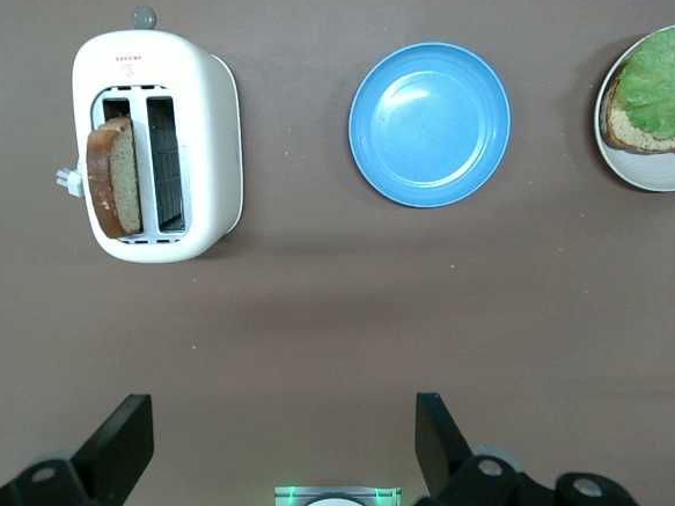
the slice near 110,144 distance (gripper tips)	30.0 centimeters
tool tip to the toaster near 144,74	34.8 centimeters
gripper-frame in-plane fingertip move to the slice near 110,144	16.2 centimeters left / 11.8 centimeters up
